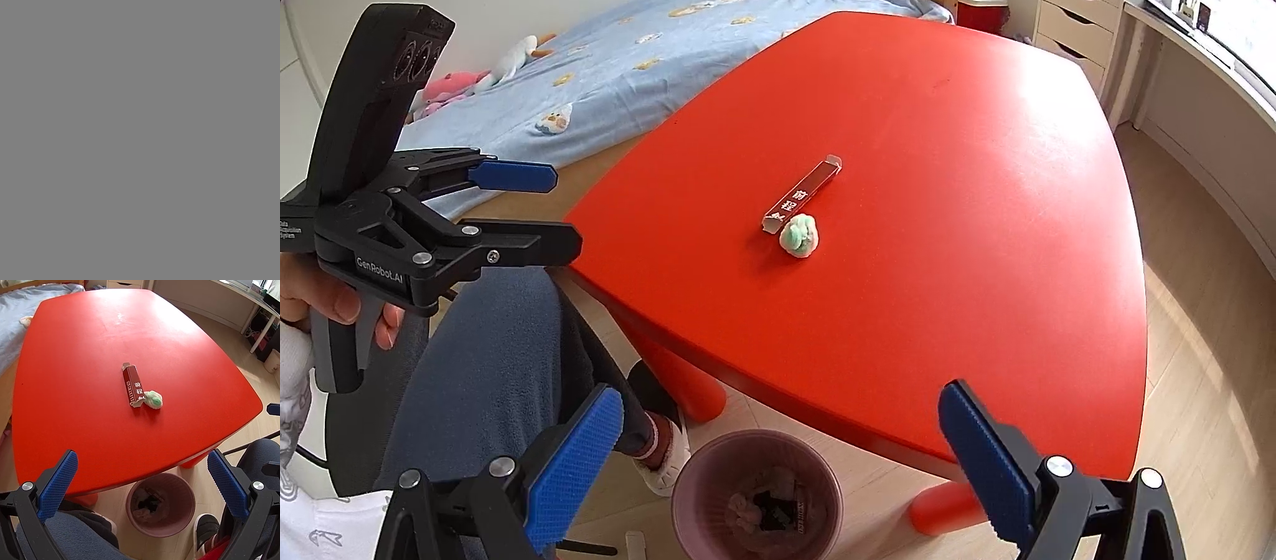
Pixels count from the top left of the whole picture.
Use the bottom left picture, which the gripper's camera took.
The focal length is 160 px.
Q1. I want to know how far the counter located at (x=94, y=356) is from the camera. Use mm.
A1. approx. 308 millimeters

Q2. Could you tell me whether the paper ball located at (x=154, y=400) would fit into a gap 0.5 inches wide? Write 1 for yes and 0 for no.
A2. 0

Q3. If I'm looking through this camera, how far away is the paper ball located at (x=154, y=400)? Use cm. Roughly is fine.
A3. approx. 25 centimeters

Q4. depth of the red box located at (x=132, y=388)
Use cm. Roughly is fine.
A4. approx. 26 centimeters

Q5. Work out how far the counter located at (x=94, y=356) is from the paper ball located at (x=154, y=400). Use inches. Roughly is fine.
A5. approx. 6 inches

